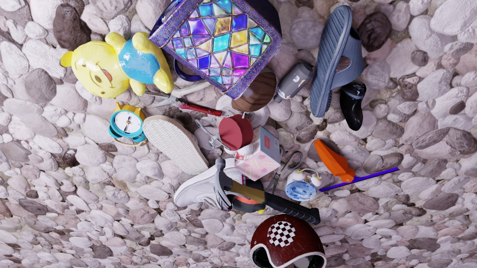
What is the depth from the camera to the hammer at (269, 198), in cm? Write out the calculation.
Edges: (215, 165), (320, 220)
Actual span across the line of sight: about 30.2 cm
Span in the image = sqrt((320 - 215)^2 + (220 - 165)^2) = 119 px
Focal length: about 340 px
Distance = focal length * actual span / span in the image = 340 * 30.2 / 119 = 86.3 cm
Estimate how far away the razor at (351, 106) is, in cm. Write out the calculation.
Edges: (358, 81), (352, 130)
Actual span across the line of sight: about 11.4 cm
Span in the image = sqrt((358 - 352)^2 + (130 - 81)^2) = 49 px
Distance = focal length * actual span / span in the image = 340 * 11.4 / 49 = 79.1 cm
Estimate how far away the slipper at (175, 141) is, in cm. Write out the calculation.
Edges: (146, 117), (206, 169)
Actual span across the line of sight: about 21.4 cm
Span in the image = sqrt((206 - 146)^2 + (169 - 117)^2) = 79 px
Distance = focal length * actual span / span in the image = 340 * 21.4 / 79 = 92.1 cm
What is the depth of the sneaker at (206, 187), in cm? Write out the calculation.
Edges: (173, 202), (234, 159)
Actual span across the line of sight: about 21.1 cm
Span in the image = sqrt((234 - 173)^2 + (202 - 159)^2) = 75 px
Distance = focal length * actual span / span in the image = 340 * 21.1 / 75 = 95.7 cm
